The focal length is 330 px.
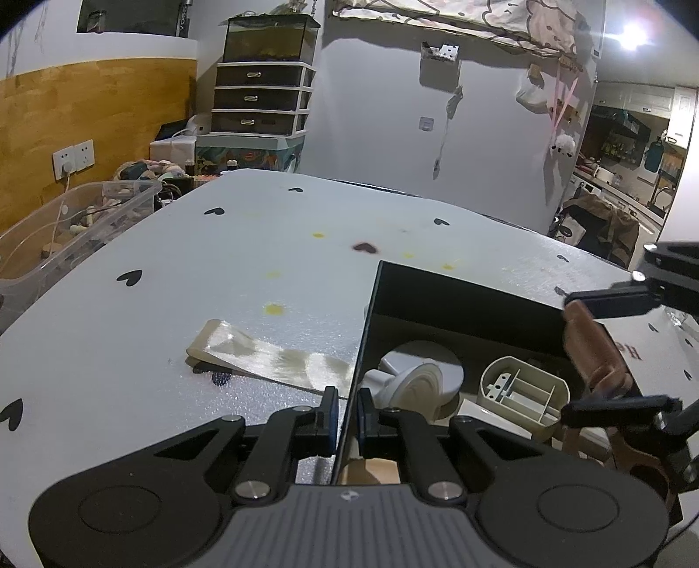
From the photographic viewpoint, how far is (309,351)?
236 millimetres

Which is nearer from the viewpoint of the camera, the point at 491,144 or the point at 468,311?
the point at 468,311

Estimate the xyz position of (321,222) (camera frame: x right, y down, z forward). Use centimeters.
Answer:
(-3.6, -12.9, 42.4)

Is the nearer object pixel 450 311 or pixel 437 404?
pixel 437 404

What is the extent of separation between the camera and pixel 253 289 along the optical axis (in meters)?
0.285

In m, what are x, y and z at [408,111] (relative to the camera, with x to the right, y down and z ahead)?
(0.231, -0.802, 1.061)

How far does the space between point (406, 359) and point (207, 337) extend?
138mm

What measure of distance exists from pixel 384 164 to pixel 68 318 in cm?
123.3

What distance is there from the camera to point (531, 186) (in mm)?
1129

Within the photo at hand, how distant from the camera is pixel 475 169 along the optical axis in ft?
3.758

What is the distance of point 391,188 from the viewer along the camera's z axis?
49.11 inches

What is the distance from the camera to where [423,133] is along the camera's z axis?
43.53 inches

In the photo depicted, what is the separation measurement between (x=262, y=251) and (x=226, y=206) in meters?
0.150

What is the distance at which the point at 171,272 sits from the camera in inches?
11.25

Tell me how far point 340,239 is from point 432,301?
19.8cm

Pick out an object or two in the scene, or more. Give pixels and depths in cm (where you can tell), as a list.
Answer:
- clear plastic bin [79, 219]
- beige ribbed housing [522, 393]: 19.4 cm
- white table [218, 262]: 31.1 cm
- shiny cream strip [271, 356]: 22.1 cm
- black box [458, 301]: 22.1 cm

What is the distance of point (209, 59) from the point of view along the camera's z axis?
96.9 centimetres

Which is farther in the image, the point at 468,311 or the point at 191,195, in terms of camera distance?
the point at 191,195
